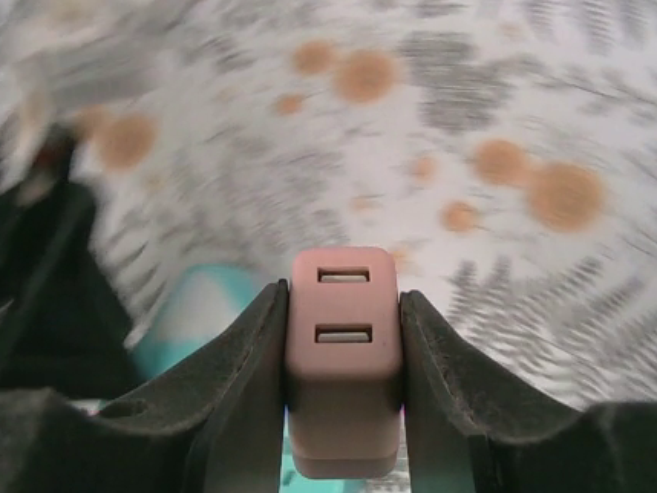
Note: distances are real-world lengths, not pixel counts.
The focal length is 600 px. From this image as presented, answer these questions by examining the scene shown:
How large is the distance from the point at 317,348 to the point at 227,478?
57mm

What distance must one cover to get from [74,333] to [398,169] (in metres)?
0.193

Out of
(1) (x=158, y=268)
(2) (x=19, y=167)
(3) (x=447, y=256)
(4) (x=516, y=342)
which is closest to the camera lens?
(2) (x=19, y=167)

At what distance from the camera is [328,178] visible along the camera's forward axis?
1.196ft

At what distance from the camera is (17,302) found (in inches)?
9.33

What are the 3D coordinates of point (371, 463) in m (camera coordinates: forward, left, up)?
(0.142, -0.010, -0.051)

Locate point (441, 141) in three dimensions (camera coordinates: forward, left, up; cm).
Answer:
(35.0, -6.7, 6.2)

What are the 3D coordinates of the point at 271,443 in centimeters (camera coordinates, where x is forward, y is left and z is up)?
(10.0, 0.9, -3.2)

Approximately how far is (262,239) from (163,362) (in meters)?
0.096

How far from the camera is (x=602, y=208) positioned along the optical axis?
308mm

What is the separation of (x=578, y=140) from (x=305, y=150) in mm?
161

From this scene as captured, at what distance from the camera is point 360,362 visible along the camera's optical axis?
0.403 ft

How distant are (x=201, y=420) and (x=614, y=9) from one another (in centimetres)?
36.7

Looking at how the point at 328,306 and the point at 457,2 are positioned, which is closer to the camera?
the point at 328,306

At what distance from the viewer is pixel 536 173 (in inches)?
12.80

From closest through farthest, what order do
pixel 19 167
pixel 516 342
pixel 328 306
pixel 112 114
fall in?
pixel 328 306, pixel 19 167, pixel 516 342, pixel 112 114

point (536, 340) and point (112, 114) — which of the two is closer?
point (536, 340)

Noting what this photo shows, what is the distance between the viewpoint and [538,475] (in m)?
0.043

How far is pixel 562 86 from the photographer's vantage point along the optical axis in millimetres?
338

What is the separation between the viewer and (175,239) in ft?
1.259

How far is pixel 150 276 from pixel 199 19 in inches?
7.83

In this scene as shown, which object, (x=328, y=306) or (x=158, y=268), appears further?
(x=158, y=268)

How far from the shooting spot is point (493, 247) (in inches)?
12.56
